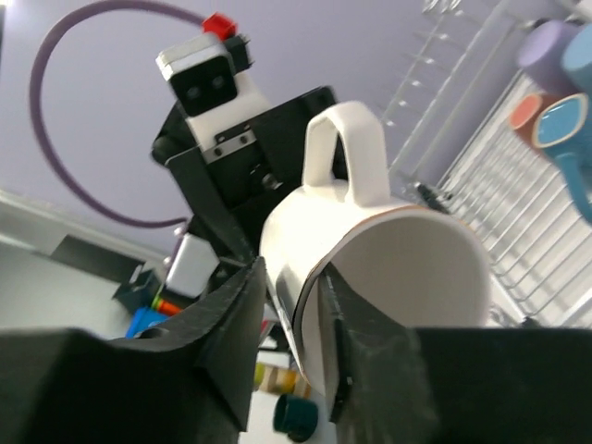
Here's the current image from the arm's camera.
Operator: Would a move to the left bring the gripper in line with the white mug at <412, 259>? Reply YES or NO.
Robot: NO
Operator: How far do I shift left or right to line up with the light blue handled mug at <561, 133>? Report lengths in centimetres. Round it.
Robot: Right: 24 cm
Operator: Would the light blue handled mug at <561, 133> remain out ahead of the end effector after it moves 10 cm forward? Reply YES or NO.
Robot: YES
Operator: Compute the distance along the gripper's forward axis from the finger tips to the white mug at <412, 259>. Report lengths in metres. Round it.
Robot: Approximately 0.01 m
